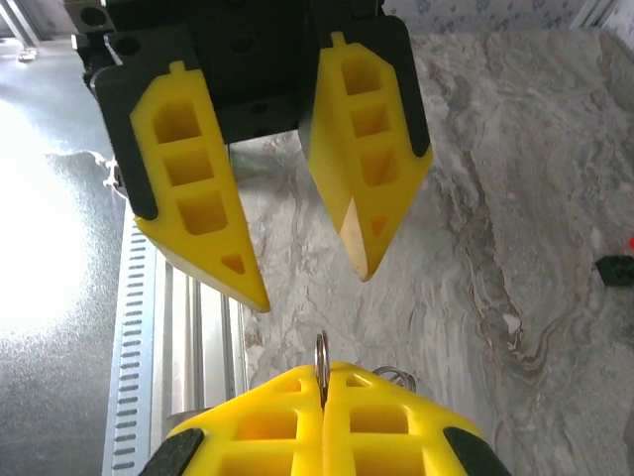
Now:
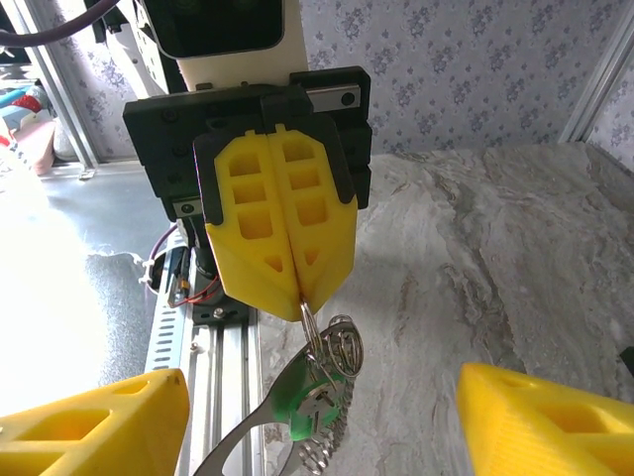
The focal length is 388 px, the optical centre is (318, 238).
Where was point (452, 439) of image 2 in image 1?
[426, 342]
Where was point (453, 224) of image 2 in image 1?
[445, 123]
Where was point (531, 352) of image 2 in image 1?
[511, 260]
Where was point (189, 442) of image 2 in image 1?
[170, 347]
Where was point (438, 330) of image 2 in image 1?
[421, 237]
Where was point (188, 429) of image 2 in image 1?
[169, 335]
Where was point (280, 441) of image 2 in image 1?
[261, 346]
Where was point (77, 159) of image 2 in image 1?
[12, 34]
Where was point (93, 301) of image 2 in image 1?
[55, 206]
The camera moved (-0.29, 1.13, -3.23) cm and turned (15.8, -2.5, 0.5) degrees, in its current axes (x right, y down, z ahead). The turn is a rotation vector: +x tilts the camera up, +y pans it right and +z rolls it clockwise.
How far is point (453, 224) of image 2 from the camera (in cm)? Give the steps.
Match in image 1: (445, 123)
Lens distortion: small
Corrected for the turn = (445, 123) rotated by (-15.8, 2.5, -0.5) degrees = (458, 231)
Parallax in y = 231 - 224 = 7 px, too small to triangulate
Estimated depth ≈ 62.4 cm
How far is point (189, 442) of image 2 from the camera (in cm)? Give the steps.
Match in image 1: (170, 347)
Lens distortion: small
Corrected for the turn = (170, 347) rotated by (-15.8, 2.5, -0.5) degrees = (173, 474)
Parallax in y = 474 - 442 = 32 px
Pixels from centre = 474 - 238 = 236 px
Depth = (focal length · move down - pixels from centre · move ahead) / parallax = (388 · 1.13 - 236 · (-3.23)) / 32 = (438.44 - (-762.28)) / 32 = 1200.72 / 32 = 37.5 cm
